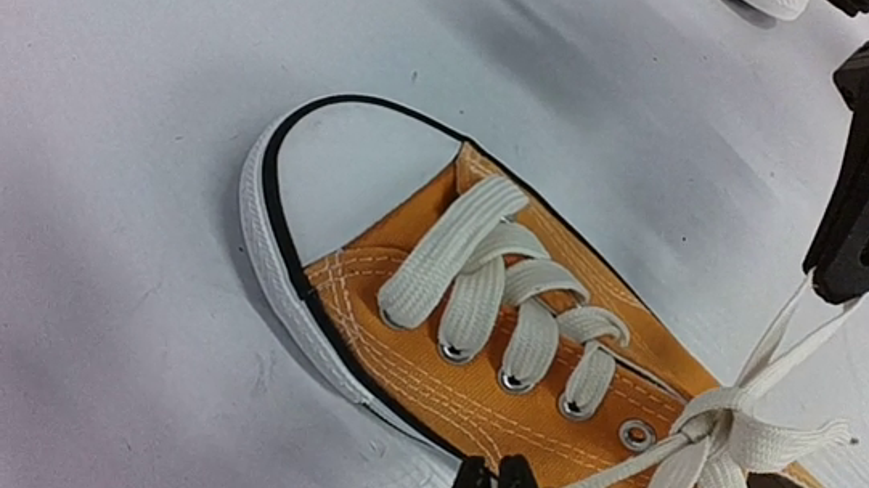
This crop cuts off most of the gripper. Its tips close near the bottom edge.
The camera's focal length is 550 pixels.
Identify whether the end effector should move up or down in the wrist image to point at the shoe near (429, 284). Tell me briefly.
Up, in the camera frame.
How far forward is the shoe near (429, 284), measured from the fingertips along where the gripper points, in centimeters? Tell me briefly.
Approximately 4.0cm.
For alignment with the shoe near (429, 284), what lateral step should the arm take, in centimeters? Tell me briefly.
That's 1.7cm to the left.
